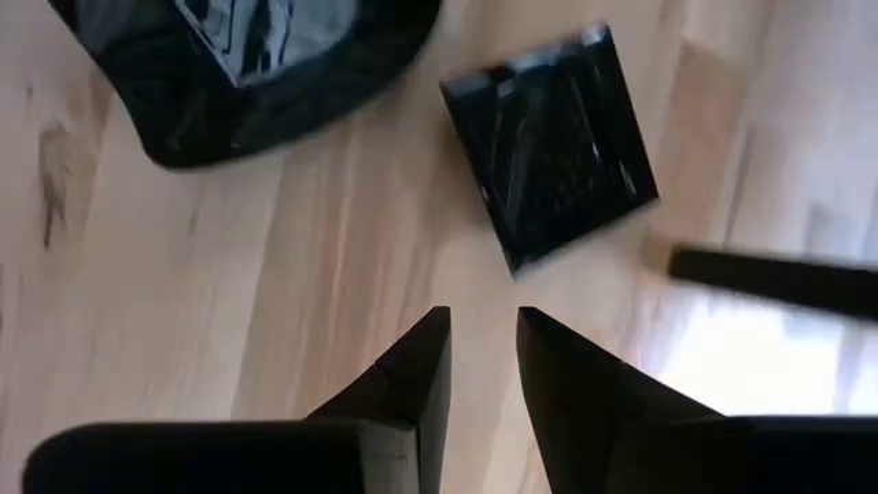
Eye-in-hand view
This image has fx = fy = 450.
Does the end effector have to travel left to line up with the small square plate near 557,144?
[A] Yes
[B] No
B
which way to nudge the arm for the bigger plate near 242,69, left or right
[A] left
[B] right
A
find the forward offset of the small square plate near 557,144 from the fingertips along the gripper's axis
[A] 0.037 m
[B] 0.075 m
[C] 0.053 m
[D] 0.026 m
C
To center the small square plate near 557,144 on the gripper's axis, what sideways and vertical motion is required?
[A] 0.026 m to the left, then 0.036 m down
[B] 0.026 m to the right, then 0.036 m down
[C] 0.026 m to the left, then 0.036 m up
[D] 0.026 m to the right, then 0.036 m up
D
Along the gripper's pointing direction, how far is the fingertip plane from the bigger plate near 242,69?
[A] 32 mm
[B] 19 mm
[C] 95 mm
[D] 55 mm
A
